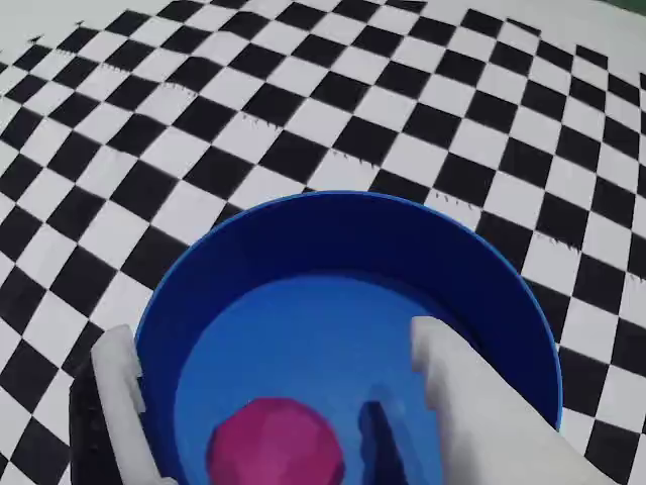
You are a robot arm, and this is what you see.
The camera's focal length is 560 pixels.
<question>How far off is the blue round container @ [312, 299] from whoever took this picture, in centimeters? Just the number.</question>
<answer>16.7</answer>
